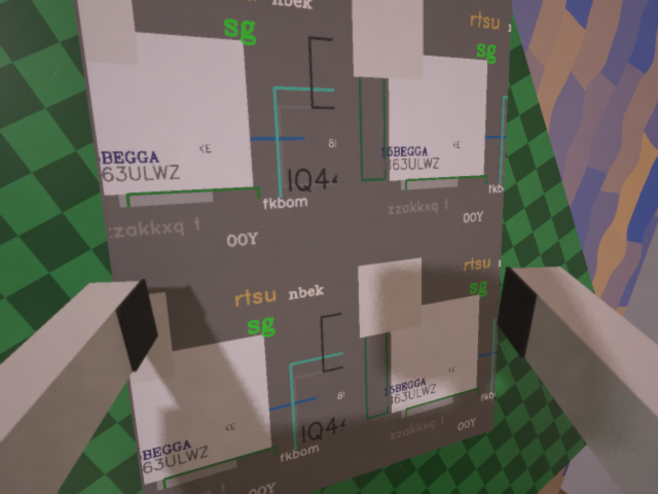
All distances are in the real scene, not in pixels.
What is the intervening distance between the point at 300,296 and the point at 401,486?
11.5 centimetres

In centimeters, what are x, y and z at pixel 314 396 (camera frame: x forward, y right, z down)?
(14.7, -0.5, 5.4)

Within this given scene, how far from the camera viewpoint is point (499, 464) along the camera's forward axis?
0.695ft

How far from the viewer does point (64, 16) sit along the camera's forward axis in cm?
11.4

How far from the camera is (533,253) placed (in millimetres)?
197

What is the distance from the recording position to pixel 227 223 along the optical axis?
126mm

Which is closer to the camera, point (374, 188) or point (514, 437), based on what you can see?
point (374, 188)

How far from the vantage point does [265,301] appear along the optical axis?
0.134m

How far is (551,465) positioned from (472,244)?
0.511 ft

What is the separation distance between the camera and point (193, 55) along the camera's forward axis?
11.5 cm

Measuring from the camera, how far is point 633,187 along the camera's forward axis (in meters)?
0.221

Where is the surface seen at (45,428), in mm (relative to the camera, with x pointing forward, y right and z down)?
(67, -47, 30)

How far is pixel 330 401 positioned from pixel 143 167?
10.2cm

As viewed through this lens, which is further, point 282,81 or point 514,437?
point 514,437

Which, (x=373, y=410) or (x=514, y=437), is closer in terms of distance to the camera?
(x=373, y=410)

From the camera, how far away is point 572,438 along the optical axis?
0.232 meters

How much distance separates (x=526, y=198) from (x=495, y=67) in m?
0.065
